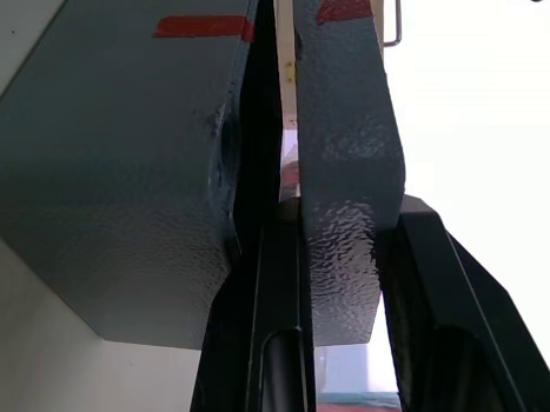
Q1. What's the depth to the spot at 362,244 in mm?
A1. The camera is 82 millimeters from the spot at 362,244.

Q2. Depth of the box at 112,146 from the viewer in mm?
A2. Maybe 75 millimeters.

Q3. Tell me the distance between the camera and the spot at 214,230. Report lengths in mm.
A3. Its depth is about 77 millimeters.

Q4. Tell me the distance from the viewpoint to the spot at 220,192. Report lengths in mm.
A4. The depth is 75 millimeters.

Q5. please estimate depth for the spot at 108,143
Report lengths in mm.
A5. Maybe 75 millimeters.

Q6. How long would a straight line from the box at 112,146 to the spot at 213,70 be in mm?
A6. It comes to 25 millimeters.

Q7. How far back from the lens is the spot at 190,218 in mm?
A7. It's about 75 millimeters away.

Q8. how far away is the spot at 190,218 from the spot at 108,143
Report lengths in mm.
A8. About 18 millimeters apart.

